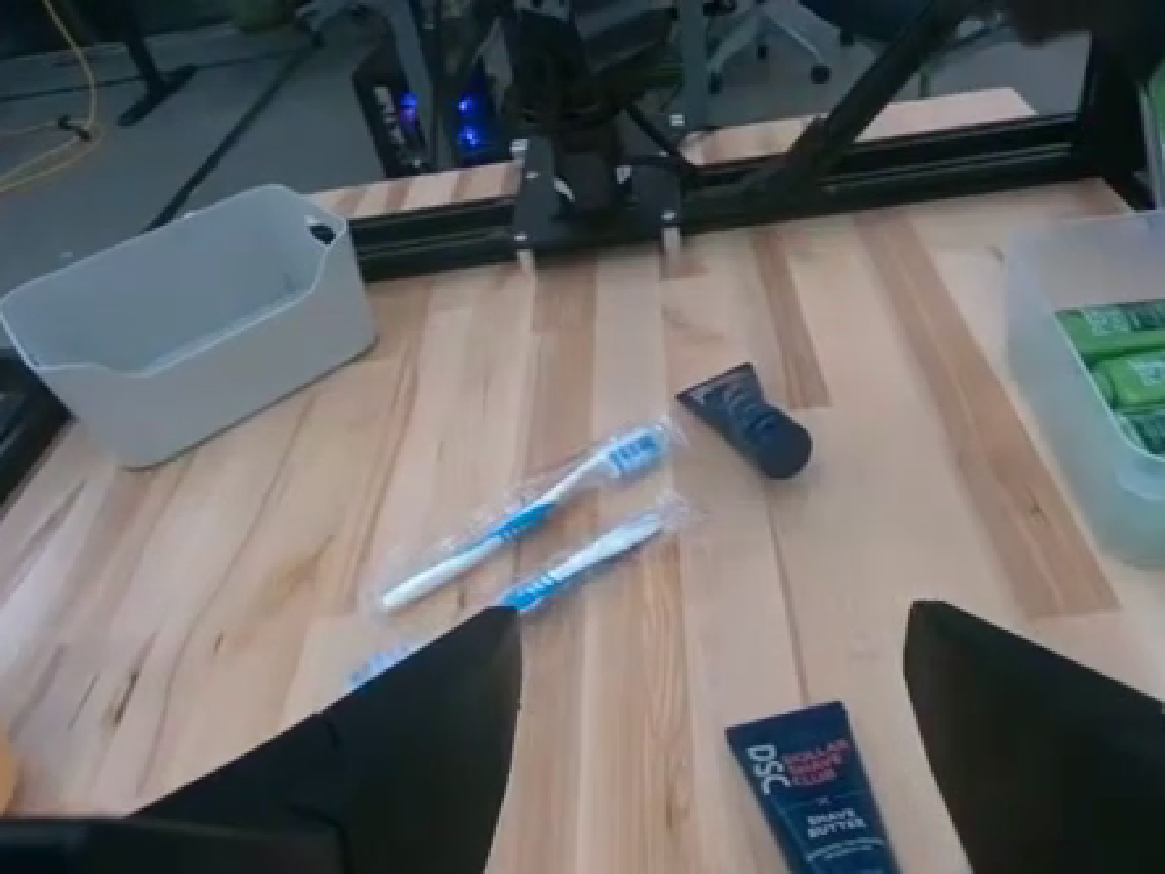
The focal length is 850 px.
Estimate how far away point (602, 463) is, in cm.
44.0
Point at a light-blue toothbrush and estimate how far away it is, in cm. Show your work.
Position in the image: (636, 450)
Edge pixels: (386, 591), (667, 434)
Size in the image = √((667 − 386)² + (591 − 434)²) = 322 px
Actual size ≈ 16.4 cm
Depth = focal length × actual size / size in the image = 850 × 16.4 / 322 = 43.3 cm
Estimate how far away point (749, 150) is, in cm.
71.6
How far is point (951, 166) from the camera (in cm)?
60.8
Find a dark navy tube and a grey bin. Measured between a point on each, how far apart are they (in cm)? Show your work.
Dark navy tube: pixel (793, 749), depth ≈ 31.0 cm
Grey bin: pixel (171, 332), depth ≈ 59.7 cm
Difference across the image ≈ 43.8 cm
Depth difference = 59.7 − 31.0 = 28.7 cm
Straight-line distance = √(difference across the image² + depth difference²) = √(43.8² + 28.7²) = 52.4 cm
